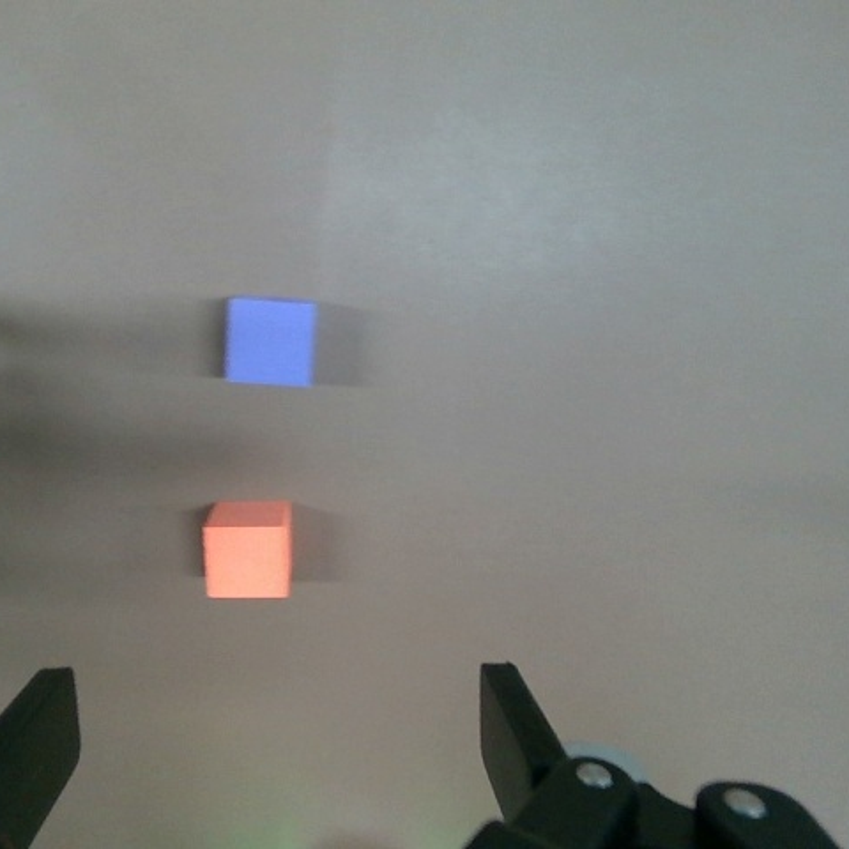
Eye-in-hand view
<question>Annotating this image, I draw a line starting at the orange block near <246, 535> and ending at the gripper. Does it head left or right?
A) left B) right</question>
<answer>B</answer>
<question>When laying out callouts, which side of the orange block near <246, 535>, right or left, is nearer the gripper?
A) left B) right</question>
<answer>B</answer>
